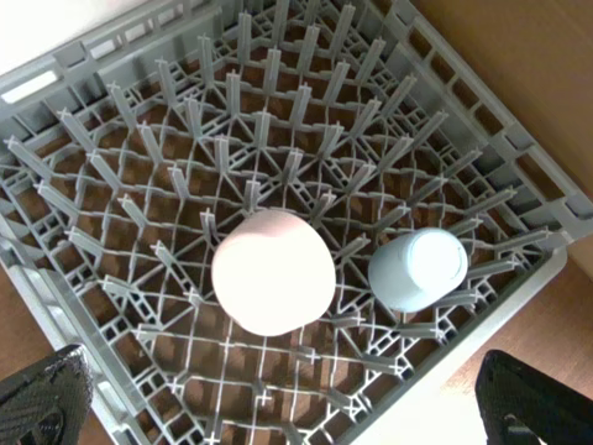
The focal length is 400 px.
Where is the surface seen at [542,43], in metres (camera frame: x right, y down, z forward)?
(0.249, -0.181, 0.413)

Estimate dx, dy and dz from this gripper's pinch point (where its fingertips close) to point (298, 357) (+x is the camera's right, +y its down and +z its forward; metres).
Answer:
(0.006, 0.109, 0.332)

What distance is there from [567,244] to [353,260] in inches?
9.97

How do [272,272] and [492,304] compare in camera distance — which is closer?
[272,272]

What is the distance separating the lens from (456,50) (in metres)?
0.49

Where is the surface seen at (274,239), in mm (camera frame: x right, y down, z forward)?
(-19, 15, 350)

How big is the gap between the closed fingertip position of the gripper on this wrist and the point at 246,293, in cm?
27.0

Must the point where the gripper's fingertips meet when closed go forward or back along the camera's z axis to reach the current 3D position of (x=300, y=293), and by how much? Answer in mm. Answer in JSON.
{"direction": "forward", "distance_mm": 262}

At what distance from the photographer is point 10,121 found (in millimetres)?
405

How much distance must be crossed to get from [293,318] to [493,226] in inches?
11.86

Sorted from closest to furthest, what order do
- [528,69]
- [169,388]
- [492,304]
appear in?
[169,388] → [528,69] → [492,304]

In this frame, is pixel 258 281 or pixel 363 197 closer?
pixel 258 281

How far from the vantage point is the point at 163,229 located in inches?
17.50

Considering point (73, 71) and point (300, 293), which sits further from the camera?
point (73, 71)

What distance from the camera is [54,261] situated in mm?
410

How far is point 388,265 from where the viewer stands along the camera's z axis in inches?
15.20

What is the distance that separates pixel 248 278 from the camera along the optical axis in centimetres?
35.8

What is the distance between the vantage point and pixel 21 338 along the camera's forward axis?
0.40 m

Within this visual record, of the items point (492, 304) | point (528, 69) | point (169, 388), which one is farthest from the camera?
point (492, 304)

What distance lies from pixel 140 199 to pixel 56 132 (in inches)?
4.91

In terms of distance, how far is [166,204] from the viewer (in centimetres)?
45.5

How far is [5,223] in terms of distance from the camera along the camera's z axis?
35.4 cm

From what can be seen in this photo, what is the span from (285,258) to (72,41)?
30.5 cm

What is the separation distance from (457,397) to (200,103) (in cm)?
45.5

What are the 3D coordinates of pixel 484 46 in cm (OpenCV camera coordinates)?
(21.4, -20.1, 46.4)

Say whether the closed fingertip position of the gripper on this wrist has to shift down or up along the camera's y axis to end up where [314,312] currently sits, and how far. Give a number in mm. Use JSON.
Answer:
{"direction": "down", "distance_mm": 47}

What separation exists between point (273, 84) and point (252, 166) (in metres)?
0.10
